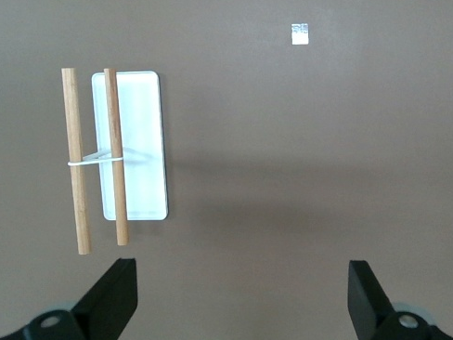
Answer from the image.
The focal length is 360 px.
Gripper-view vertical move to the small pale square @ (302, 34): up
side shift to align with the small pale square @ (302, 34): right by 6.3 cm
approach-axis distance from the gripper tips to the small pale square @ (302, 34): 39.4 cm
